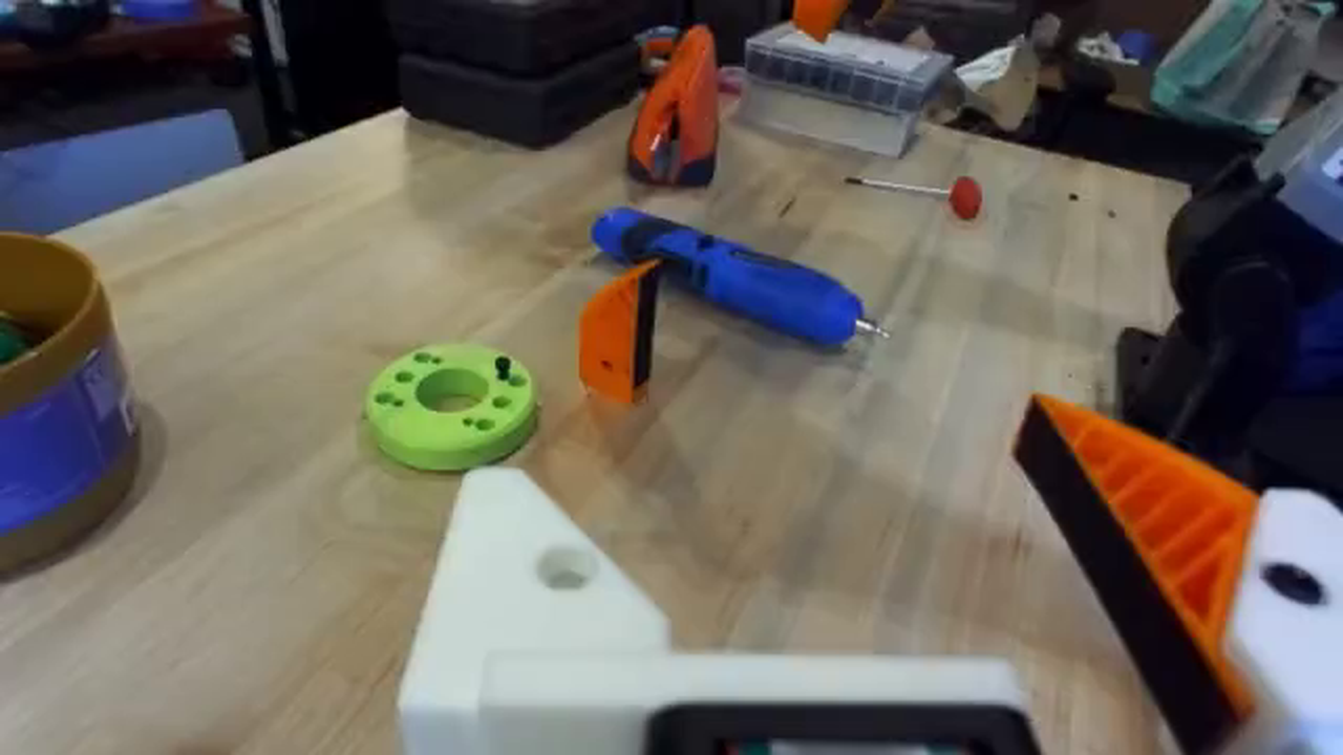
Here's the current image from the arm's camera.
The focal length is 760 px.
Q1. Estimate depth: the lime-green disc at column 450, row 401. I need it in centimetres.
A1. roughly 42.9 cm

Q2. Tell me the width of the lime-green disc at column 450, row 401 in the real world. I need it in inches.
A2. roughly 3.4 in

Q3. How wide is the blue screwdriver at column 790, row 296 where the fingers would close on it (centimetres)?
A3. roughly 4.2 cm

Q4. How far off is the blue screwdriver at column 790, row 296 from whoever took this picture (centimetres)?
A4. roughly 49.2 cm

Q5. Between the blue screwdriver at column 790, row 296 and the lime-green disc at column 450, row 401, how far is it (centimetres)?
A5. roughly 22.1 cm

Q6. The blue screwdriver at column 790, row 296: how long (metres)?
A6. roughly 0.225 m

